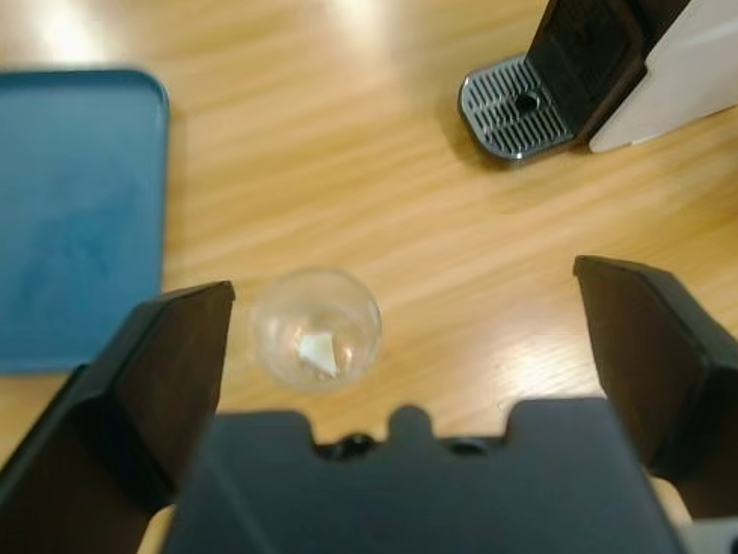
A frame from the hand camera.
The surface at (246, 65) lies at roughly 39.5cm from the camera.
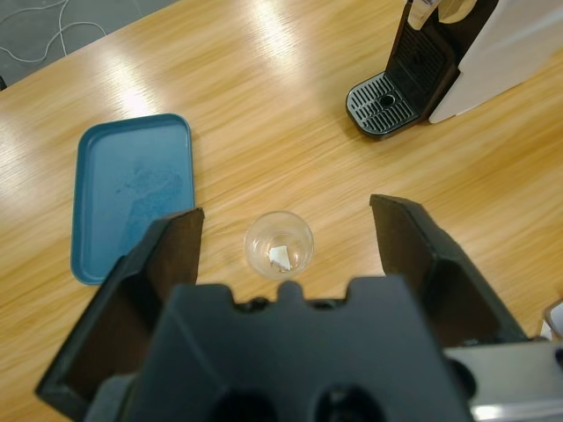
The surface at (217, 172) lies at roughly 37.5cm from the camera.
